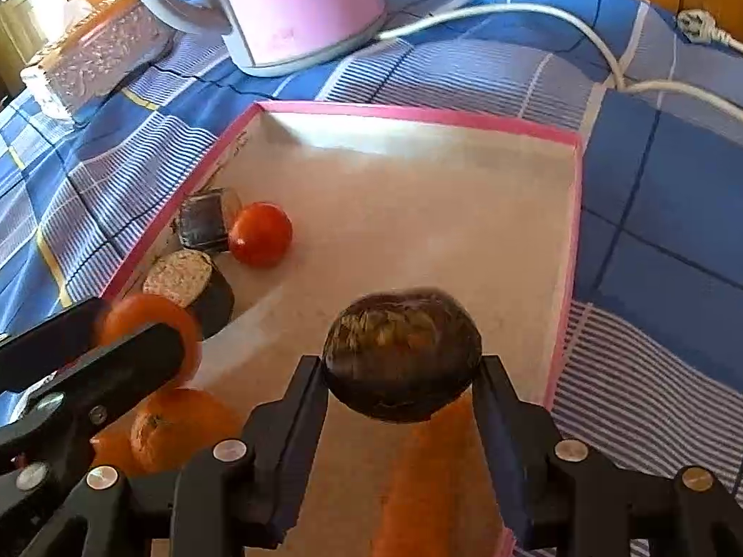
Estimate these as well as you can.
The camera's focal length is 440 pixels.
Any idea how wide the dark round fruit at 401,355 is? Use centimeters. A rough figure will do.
4 cm, roughly.

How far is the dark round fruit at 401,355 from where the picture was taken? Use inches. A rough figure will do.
4 in or so.

